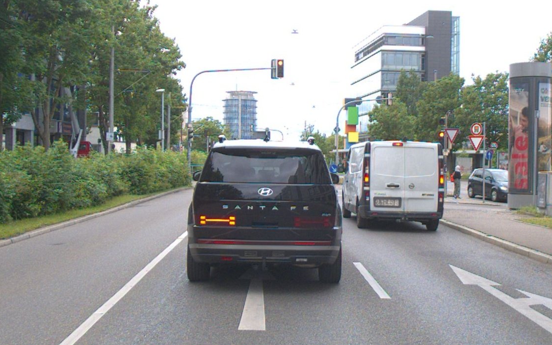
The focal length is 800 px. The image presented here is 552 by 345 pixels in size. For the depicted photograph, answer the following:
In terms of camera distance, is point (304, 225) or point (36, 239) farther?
point (36, 239)

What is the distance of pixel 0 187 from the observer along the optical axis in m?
16.0

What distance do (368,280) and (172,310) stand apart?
2947mm

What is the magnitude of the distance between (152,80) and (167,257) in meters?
51.5

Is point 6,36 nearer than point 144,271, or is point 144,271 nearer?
point 144,271

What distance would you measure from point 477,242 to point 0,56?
2198 centimetres

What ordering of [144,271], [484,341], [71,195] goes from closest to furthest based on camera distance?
1. [484,341]
2. [144,271]
3. [71,195]

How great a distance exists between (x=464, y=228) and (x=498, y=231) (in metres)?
1.37

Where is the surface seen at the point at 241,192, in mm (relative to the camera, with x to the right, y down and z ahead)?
(-380, 211, 8704)

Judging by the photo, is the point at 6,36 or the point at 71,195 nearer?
the point at 71,195

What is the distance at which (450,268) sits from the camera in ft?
36.9

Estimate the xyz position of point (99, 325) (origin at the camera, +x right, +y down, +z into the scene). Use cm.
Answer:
(-161, 133, 734)

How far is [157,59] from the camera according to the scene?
63011 mm

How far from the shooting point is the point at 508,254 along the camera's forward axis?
43.4ft

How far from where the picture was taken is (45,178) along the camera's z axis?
1921 cm

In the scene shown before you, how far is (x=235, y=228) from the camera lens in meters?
8.71

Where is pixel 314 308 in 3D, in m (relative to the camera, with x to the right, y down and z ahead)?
(0.40, 1.33, 8.16)

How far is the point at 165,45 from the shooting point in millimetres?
70508

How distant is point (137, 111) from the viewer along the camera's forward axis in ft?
211

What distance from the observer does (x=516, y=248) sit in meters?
14.0

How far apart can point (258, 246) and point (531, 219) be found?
12477 mm

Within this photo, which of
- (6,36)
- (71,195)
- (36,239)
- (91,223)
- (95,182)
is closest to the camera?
(36,239)

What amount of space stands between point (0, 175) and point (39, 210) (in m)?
2.95
